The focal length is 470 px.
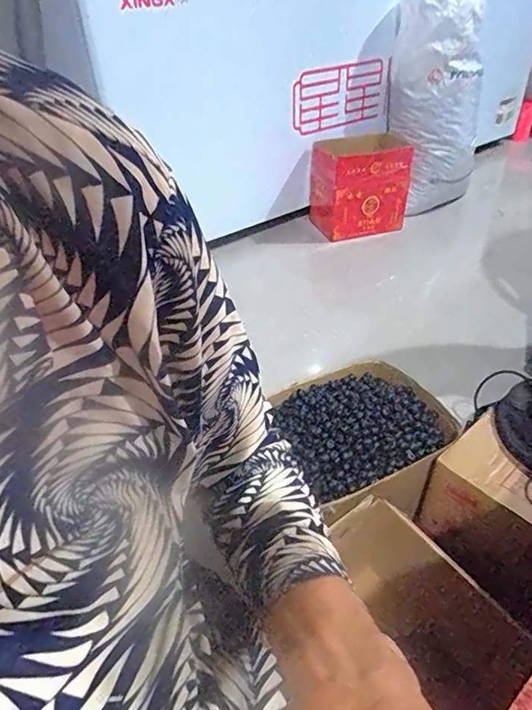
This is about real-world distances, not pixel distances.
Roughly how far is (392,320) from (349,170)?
2.649ft

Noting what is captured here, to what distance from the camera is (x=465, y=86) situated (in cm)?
159.2

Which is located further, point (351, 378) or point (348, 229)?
point (348, 229)

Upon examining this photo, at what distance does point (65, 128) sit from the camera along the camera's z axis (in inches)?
6.59

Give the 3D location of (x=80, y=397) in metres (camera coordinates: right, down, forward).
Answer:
(-0.074, 0.017, 0.189)

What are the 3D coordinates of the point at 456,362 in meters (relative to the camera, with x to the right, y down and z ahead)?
(0.515, 0.020, 1.283)

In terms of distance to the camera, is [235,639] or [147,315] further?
[235,639]

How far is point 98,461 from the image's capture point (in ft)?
0.648

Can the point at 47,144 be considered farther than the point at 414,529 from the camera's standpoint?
No

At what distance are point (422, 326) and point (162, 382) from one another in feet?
6.753

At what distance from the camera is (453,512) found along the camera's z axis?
2.340ft

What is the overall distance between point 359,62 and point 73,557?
1857 millimetres

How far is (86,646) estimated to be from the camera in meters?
0.183

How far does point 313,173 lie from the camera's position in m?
1.749

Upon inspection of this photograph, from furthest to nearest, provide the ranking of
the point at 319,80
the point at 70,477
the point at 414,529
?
the point at 319,80 → the point at 414,529 → the point at 70,477

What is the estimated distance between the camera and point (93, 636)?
186mm

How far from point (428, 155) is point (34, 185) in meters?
1.861

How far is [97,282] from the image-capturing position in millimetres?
184

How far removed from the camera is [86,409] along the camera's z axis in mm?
194

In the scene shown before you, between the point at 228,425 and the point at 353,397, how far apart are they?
548 millimetres

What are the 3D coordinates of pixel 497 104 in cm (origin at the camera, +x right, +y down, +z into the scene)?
(108.6, -117.4, 222.2)

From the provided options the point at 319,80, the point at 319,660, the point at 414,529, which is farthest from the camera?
the point at 319,80

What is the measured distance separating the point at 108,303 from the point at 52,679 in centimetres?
14.2
